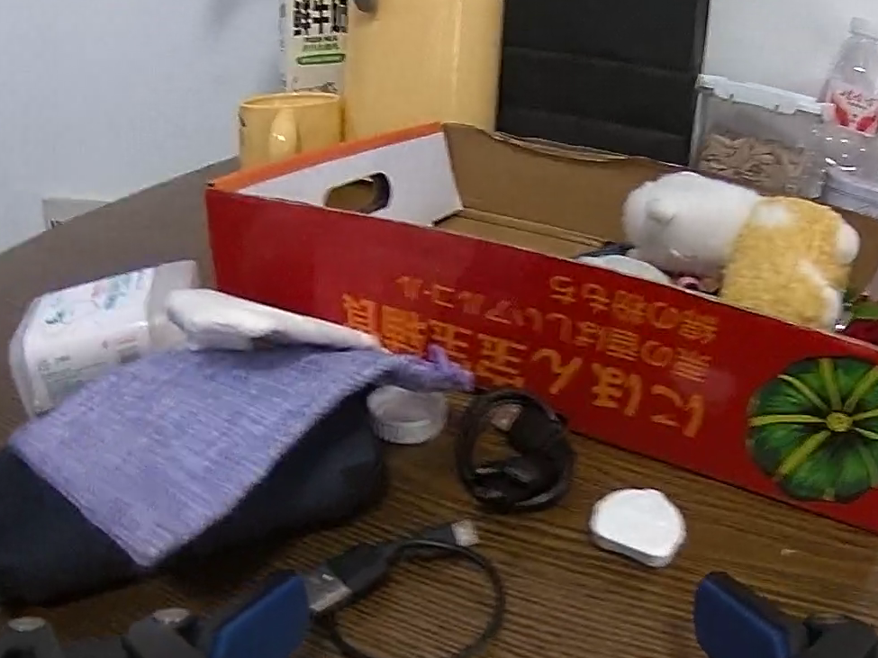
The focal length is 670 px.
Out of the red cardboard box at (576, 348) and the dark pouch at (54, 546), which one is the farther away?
The red cardboard box.

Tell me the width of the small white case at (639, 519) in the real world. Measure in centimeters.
Around 3.2 cm.

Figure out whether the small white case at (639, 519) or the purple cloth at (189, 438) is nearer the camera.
The purple cloth.

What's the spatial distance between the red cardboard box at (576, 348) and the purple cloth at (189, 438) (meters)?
Around 0.136 m.

